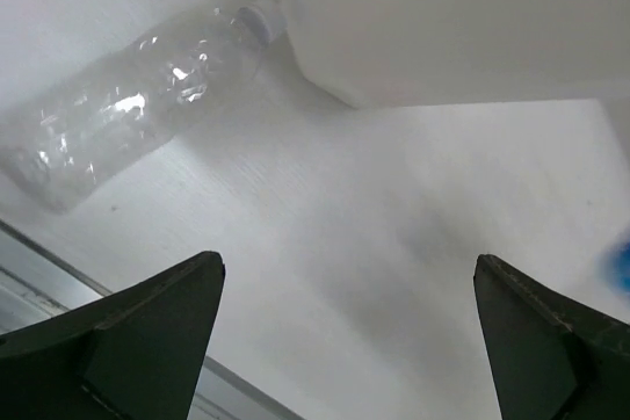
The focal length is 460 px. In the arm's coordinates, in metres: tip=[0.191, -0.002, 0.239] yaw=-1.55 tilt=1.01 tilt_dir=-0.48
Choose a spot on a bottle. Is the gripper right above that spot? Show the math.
Bottle: at (65, 140)
Spot straight below the gripper: (166, 221)
Gap right in the picture ≈ -0.063 m
Gap up in the picture ≈ 0.056 m
Picture right, in the arm's axes = (cos(yaw), sin(yaw)) = (cos(-1.55), sin(-1.55)) = (0.021, -1.000)
Picture up, in the arm's axes = (-sin(yaw), cos(yaw)) = (1.000, 0.021)
Move = gap right · picture right + gap up · picture up = -0.063 · (0.021, -1.000) + 0.056 · (1.000, 0.021) = (0.055, 0.064) m
New position = tip + move = (0.191, -0.002) + (0.055, 0.064) = (0.246, 0.062) m
Length of the move = √(0.055² + 0.064²) = 0.084 m
Lined up (within 0.02 m)? 0.084 ≥ 0.02, so no
